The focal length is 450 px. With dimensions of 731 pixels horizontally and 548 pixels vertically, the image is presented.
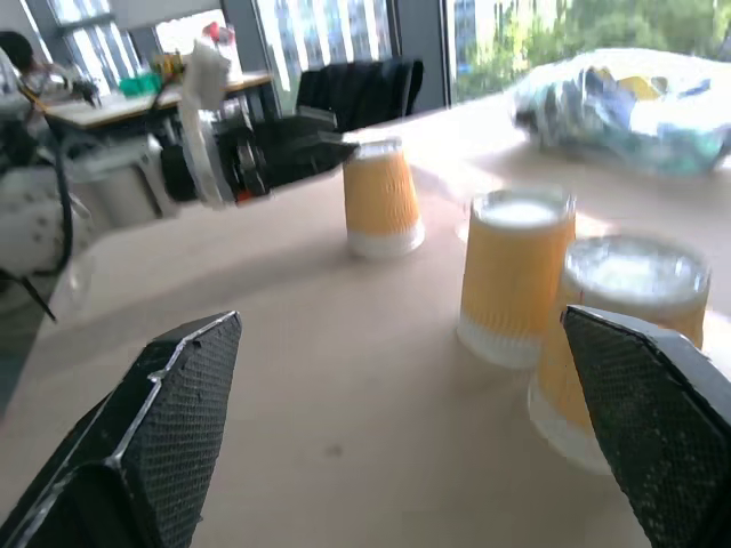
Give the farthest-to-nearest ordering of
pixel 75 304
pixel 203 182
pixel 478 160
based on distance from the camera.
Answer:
pixel 478 160
pixel 75 304
pixel 203 182

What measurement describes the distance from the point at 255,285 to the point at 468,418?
8.90 inches

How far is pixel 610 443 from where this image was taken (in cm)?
8.3

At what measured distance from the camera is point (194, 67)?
0.971 ft

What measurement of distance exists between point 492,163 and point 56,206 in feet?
1.51

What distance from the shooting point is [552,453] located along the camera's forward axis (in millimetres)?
210

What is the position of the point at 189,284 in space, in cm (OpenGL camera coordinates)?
(-15.9, -0.9, -41.8)

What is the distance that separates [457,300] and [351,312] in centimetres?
7.8

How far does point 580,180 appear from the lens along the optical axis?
18.59 inches

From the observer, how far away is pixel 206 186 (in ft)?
1.04

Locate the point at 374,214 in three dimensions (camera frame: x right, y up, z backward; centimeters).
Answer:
(1.1, 5.0, -37.1)

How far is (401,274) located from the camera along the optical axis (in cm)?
37.1

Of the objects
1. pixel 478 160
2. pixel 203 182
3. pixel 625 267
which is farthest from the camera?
pixel 478 160

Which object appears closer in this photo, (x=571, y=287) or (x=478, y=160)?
(x=571, y=287)

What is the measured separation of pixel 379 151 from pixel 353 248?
3.58 inches

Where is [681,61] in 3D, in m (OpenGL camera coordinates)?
(0.340, 0.227, -0.473)

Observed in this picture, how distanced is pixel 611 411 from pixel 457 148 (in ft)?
1.95

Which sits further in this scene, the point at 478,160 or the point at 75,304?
the point at 478,160

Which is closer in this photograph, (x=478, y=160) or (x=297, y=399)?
(x=297, y=399)

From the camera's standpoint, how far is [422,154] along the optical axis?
2.082 feet

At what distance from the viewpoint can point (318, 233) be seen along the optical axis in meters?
0.46

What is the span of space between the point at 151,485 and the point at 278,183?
295 mm

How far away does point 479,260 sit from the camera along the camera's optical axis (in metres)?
0.25
